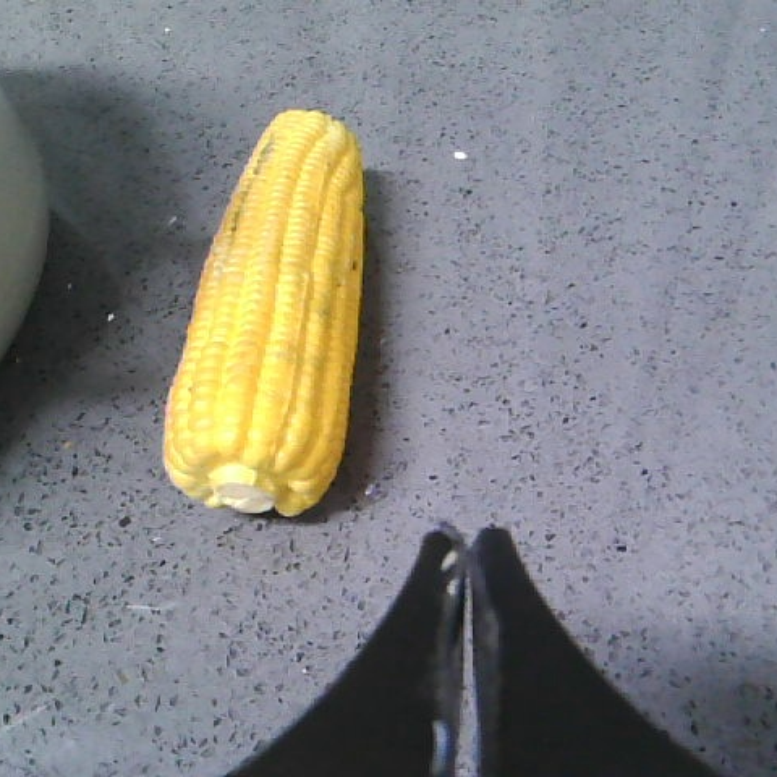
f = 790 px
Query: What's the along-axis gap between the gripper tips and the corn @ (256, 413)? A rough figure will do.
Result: 9 centimeters
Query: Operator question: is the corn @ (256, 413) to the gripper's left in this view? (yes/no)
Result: yes
